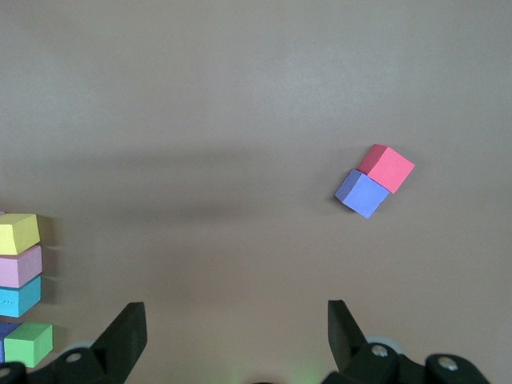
Q1. how far r the fingers from the pink block @ column 385, row 166
(Unit: centimetres)
A1. 44.0 cm

Q2. Say how far the tool tip is from the purple block @ column 360, row 192. (Unit: centimetres)
A2. 41.9 cm

